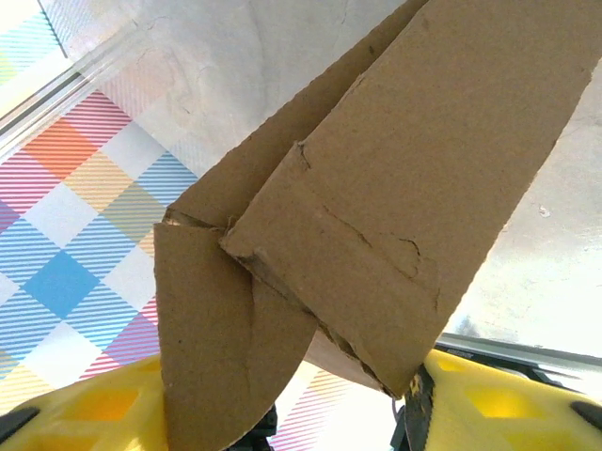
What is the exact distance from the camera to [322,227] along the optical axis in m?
0.078

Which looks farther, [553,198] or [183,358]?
[553,198]

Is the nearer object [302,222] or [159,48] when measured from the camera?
[302,222]

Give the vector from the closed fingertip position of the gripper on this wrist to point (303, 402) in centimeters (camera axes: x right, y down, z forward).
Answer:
(1.2, 31.8, 64.5)

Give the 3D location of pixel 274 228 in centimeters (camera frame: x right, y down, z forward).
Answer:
(-0.5, 0.0, 7.6)

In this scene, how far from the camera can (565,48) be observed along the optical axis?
0.093 meters

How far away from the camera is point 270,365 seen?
0.255ft

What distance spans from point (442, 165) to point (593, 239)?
7.79 inches

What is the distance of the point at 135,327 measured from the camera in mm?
667

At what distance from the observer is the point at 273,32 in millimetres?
256

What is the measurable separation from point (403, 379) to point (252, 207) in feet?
0.162

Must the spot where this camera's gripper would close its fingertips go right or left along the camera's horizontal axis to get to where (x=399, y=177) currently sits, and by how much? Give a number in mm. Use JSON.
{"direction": "right", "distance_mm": 21}

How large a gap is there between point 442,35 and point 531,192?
0.174 meters

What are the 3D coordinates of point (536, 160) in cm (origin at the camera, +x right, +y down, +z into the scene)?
(5.8, -1.6, 8.9)

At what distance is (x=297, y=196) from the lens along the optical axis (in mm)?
77

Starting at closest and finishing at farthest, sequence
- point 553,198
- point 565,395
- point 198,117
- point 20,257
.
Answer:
1. point 565,395
2. point 553,198
3. point 198,117
4. point 20,257

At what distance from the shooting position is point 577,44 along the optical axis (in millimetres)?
93

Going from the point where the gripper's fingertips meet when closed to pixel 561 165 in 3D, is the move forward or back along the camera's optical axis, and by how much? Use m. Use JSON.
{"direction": "forward", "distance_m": 0.102}

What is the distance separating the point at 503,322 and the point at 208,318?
0.380 meters

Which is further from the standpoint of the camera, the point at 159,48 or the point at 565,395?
the point at 159,48

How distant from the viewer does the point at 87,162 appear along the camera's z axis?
2.245 ft

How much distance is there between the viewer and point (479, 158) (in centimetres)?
8.6

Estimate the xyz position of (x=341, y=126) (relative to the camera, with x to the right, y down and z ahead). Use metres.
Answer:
(0.010, -0.022, 0.080)

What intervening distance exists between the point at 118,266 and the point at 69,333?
137 mm

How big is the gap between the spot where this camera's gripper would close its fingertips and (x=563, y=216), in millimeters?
207

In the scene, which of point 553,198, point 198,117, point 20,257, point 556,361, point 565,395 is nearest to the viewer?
point 565,395
